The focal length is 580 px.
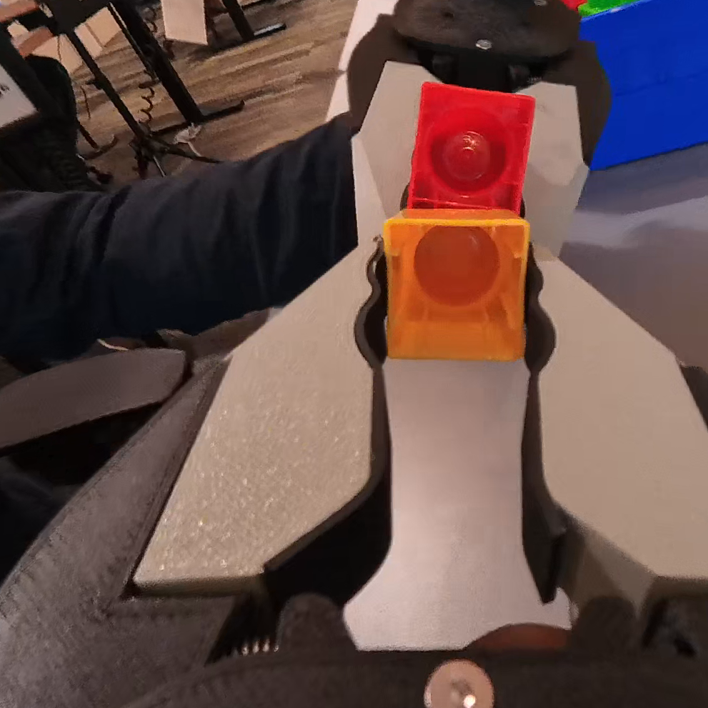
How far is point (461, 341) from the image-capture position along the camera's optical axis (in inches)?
4.99

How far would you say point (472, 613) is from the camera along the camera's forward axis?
21.2cm

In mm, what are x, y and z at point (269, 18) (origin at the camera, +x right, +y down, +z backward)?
(-605, -2529, -4259)

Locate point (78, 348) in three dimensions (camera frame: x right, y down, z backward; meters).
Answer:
(-0.189, -0.008, -0.453)

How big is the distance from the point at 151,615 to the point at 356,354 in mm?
46

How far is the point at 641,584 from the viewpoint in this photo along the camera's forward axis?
0.200 ft

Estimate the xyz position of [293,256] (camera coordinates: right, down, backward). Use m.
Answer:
(-0.034, -0.062, -0.360)

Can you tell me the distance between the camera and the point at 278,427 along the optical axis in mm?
86

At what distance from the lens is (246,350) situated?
0.101m

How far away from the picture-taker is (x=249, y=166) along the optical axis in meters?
0.369

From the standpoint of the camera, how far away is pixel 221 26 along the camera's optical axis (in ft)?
15.041

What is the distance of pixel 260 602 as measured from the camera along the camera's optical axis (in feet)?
0.223

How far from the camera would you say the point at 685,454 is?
7.2 cm
